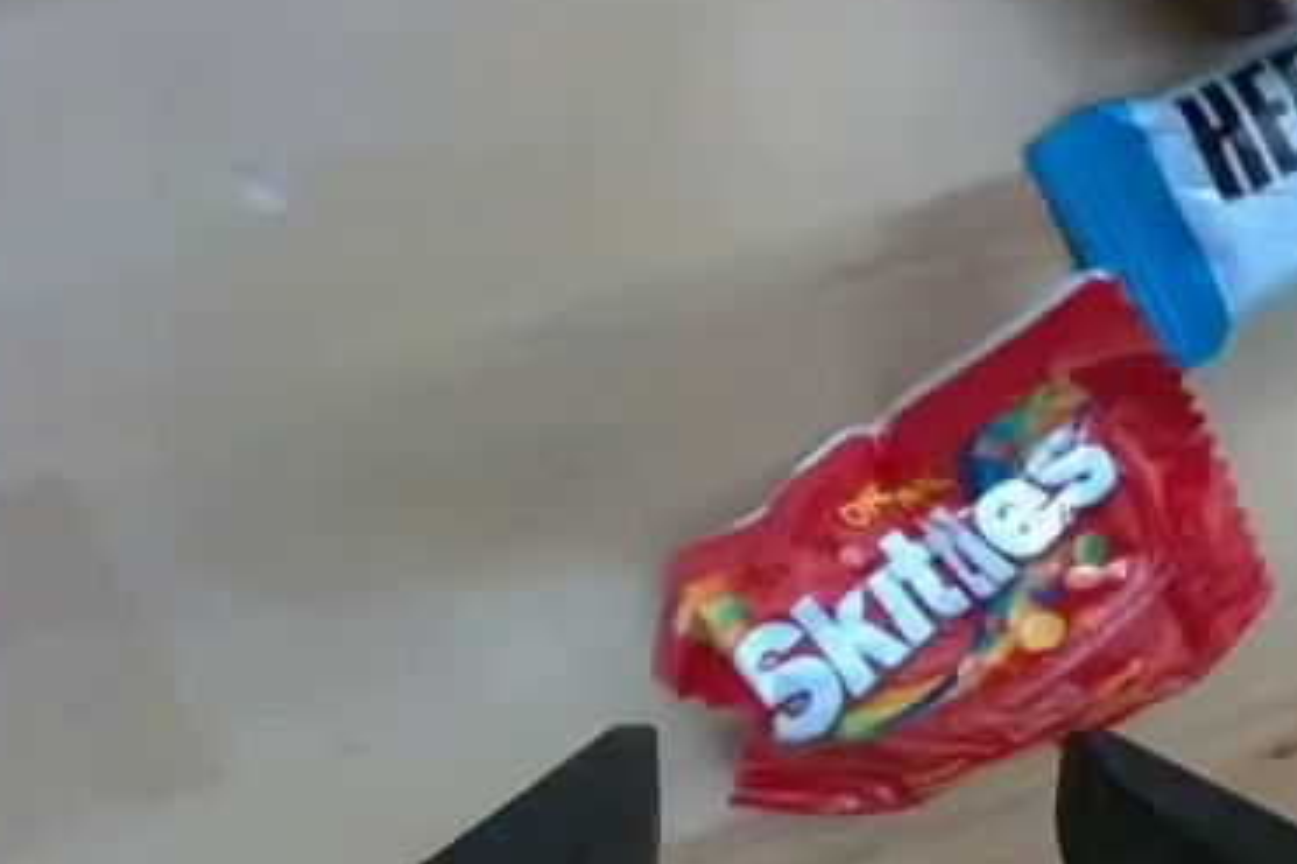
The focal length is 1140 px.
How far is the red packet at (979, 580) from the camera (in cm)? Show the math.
Real span ≈ 6.7 cm
Edge pixels: (749, 729), (1204, 435)
Span in the image = √((1204 - 749)² + (729 - 435)²) = 542 px
Distance from the camera = focal length × real span / span in the image = 1140 × 6.7 / 542 = 14.1 cm
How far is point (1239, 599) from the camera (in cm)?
14.9
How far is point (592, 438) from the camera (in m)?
0.142
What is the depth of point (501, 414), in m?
0.138
